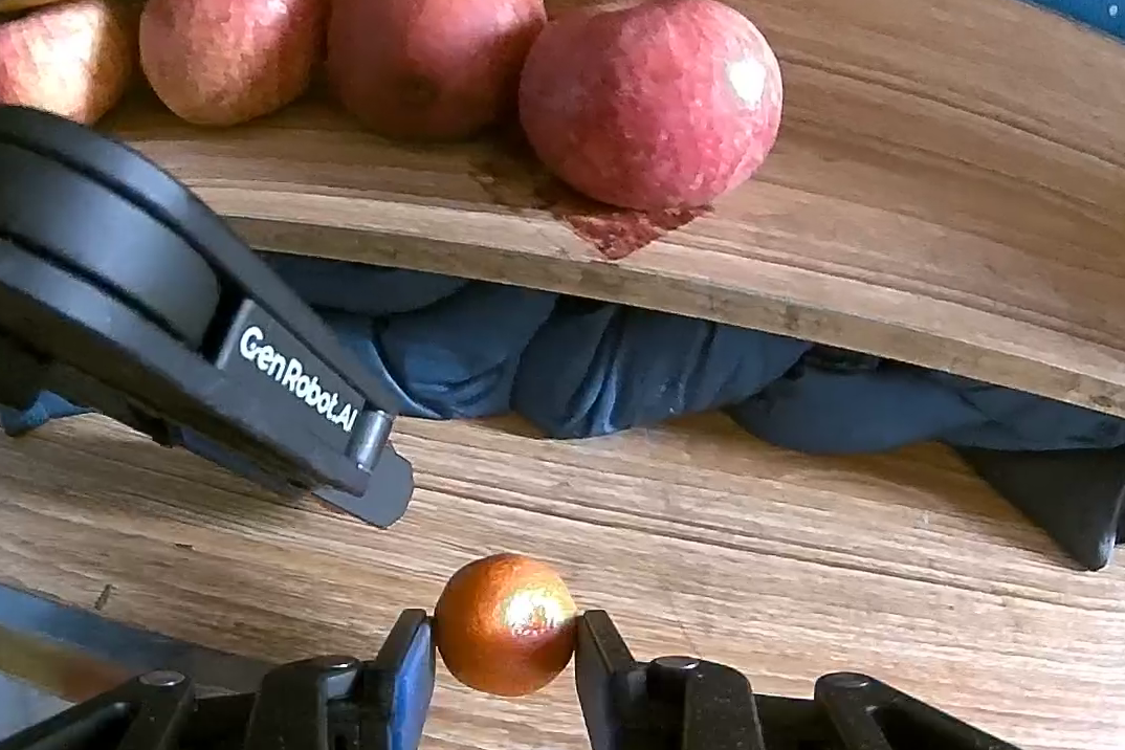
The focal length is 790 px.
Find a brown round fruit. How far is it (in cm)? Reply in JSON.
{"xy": [504, 620], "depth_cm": 13.7}
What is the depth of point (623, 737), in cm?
10.1
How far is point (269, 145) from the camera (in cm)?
23.4
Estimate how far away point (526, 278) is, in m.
0.20
